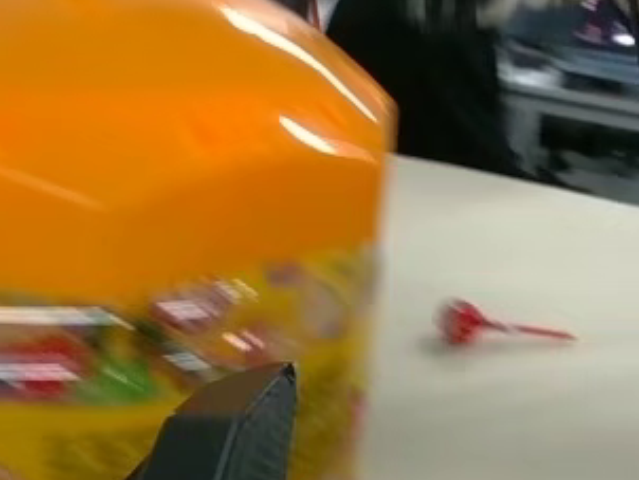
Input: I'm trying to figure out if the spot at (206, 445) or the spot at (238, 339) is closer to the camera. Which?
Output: the spot at (206, 445)
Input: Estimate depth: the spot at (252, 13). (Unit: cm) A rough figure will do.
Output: 18 cm
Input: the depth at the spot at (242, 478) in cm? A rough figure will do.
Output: 7 cm
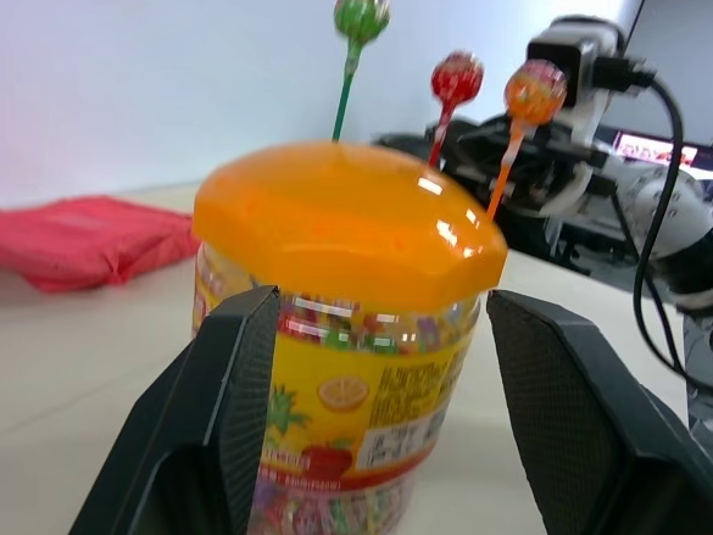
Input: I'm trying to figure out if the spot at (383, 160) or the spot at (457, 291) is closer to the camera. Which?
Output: the spot at (457, 291)
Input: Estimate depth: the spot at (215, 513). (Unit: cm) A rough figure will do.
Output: 6 cm
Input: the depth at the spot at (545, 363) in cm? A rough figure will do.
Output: 8 cm
